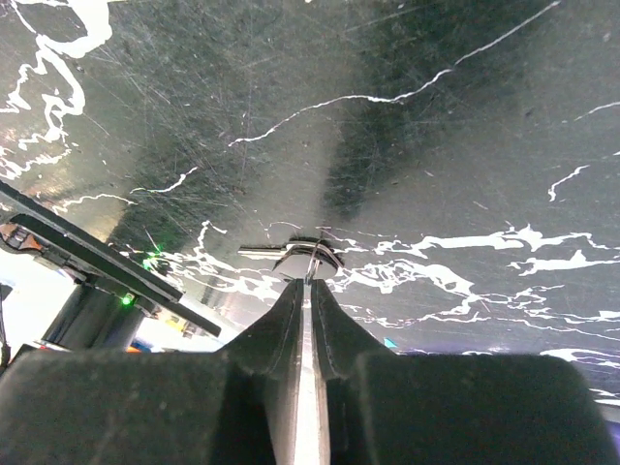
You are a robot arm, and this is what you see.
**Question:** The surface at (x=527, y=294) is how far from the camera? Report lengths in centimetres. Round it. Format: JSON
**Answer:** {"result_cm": 13}

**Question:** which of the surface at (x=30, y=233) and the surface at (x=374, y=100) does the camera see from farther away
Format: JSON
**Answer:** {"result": "surface at (x=30, y=233)"}

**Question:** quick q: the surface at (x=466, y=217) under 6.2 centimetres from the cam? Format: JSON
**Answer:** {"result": false}

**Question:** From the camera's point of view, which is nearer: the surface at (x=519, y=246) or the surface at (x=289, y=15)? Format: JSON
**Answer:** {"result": "surface at (x=289, y=15)"}

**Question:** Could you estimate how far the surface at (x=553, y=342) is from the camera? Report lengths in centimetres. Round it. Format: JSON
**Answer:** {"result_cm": 16}

